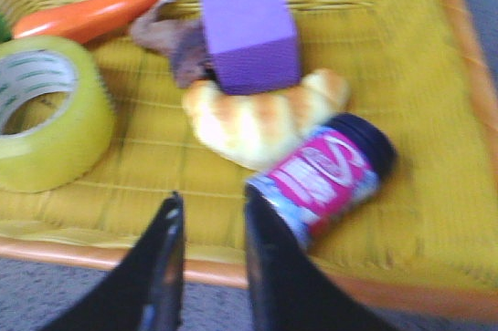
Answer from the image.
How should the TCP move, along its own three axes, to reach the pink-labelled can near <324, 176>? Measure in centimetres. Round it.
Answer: 6 centimetres to the right, then 5 centimetres down, then 12 centimetres forward.
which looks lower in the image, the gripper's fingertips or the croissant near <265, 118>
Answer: The gripper's fingertips.
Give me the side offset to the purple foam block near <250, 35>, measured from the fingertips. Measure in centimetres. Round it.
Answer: 3 centimetres to the right.
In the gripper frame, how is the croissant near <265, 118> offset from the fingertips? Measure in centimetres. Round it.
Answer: 4 centimetres to the right, then 4 centimetres down, then 16 centimetres forward.
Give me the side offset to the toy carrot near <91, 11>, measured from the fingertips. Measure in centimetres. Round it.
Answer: 10 centimetres to the left.
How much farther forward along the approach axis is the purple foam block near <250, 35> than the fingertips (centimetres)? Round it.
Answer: About 20 centimetres.
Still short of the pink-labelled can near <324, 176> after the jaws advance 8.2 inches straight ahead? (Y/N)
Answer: N.
